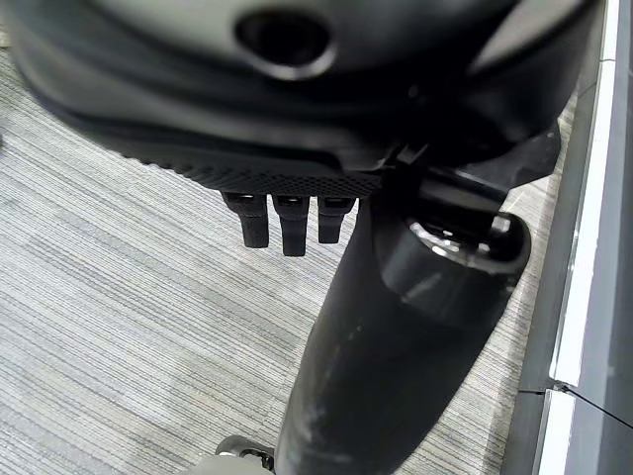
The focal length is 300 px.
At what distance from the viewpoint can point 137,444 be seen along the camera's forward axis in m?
0.479

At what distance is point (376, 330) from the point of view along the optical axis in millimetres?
63

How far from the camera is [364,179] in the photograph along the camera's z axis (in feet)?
0.220

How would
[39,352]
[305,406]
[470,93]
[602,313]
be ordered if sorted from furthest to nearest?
[602,313] → [39,352] → [305,406] → [470,93]

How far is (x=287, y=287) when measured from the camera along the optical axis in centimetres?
61.1

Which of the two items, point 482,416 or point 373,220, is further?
point 482,416

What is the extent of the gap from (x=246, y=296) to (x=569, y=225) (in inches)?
29.06

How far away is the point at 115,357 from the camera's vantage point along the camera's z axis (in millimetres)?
506

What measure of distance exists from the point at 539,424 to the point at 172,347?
0.667m

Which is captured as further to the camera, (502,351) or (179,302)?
(502,351)

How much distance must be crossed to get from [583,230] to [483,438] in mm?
488

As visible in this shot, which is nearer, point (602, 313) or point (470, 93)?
point (470, 93)

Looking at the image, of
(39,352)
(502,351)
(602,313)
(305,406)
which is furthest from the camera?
(502,351)

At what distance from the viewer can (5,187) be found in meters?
0.541

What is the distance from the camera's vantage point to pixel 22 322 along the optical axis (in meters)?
0.488

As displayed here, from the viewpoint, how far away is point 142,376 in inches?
20.00

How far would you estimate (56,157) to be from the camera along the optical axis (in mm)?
579

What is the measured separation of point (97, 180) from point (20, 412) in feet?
1.341

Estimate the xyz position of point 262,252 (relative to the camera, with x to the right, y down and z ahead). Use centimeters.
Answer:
(-14.4, 0.8, 61.9)

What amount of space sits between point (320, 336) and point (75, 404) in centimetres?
60.9

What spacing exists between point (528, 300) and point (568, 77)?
817mm

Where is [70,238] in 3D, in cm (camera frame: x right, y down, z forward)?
(-47.5, -1.8, 54.3)

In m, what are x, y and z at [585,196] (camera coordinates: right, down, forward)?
(0.579, -0.121, 0.690)
